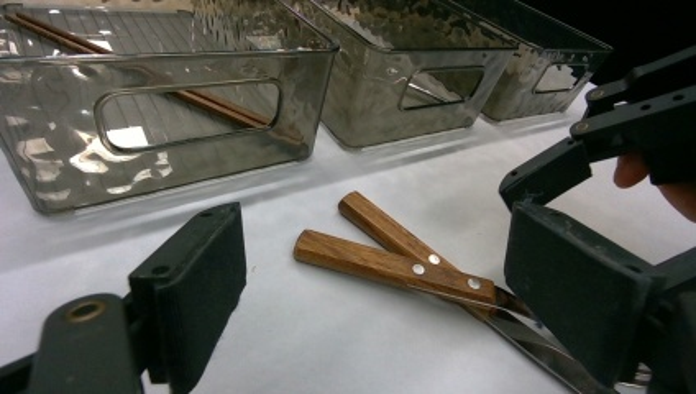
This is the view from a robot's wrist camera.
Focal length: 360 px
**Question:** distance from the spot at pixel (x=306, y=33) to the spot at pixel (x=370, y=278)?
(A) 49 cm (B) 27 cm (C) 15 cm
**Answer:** (C)

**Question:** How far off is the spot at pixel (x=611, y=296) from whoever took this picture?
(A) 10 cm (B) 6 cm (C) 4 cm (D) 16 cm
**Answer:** (B)

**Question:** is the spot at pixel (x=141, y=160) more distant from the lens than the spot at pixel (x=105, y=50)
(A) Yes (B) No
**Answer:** (B)

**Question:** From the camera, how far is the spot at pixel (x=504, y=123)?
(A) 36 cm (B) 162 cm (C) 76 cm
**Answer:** (A)

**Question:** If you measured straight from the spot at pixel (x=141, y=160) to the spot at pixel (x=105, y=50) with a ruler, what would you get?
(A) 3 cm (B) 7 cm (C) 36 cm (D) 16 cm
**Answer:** (D)

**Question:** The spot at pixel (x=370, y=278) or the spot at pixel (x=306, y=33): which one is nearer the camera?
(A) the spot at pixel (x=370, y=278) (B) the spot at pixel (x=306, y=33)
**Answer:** (A)

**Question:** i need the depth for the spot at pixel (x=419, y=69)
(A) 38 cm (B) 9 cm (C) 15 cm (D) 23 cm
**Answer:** (D)

